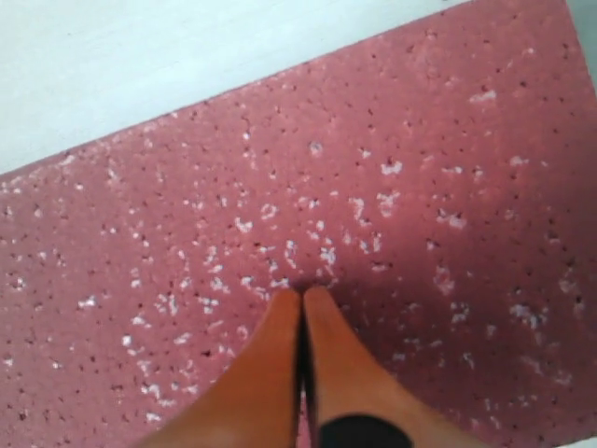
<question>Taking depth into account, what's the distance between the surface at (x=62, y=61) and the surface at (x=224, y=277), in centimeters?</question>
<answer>11.0 centimeters</answer>
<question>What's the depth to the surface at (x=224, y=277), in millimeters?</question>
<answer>127 millimeters</answer>
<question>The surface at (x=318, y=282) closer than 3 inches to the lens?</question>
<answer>no</answer>
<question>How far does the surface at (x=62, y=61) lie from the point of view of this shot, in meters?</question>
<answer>0.173 meters</answer>
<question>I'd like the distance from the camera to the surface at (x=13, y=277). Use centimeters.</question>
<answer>13.3 centimeters</answer>
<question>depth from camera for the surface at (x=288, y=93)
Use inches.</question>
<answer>4.8 inches</answer>
